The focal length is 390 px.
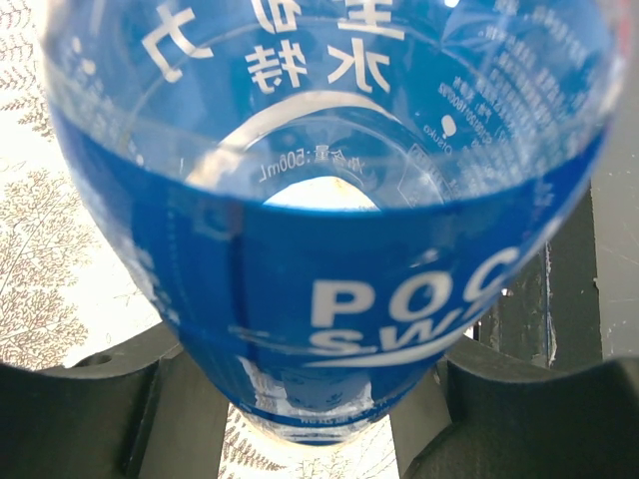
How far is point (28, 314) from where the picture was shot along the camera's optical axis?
0.677 ft

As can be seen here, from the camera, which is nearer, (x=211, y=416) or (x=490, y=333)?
(x=211, y=416)

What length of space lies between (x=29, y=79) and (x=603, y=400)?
299 mm

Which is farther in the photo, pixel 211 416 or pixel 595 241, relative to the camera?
pixel 595 241

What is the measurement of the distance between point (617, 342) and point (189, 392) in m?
0.377

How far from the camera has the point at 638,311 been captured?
344mm

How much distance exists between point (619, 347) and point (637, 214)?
0.135 metres

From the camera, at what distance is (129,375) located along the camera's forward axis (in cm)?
6.4

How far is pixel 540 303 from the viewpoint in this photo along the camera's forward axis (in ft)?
1.025

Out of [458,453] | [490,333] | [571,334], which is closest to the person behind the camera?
[458,453]

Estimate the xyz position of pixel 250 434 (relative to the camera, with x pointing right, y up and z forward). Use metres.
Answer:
(-0.036, -0.111, 0.227)

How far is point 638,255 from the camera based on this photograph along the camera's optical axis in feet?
1.177

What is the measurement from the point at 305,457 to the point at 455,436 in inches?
7.48

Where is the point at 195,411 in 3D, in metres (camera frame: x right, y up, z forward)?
(-0.028, -0.041, 0.095)

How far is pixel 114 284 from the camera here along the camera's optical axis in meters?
0.222

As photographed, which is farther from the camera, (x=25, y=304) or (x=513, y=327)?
(x=513, y=327)

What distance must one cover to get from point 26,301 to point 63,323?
0.072ft

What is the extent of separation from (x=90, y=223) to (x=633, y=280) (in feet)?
1.442

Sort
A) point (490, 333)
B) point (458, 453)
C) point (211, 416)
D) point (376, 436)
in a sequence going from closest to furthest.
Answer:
point (458, 453)
point (211, 416)
point (376, 436)
point (490, 333)

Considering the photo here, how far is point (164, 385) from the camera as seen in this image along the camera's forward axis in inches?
2.97

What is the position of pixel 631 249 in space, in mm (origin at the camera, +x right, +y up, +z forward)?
(296, -6, 357)

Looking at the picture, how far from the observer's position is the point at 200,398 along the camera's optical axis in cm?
9.8

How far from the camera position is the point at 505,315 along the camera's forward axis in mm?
301
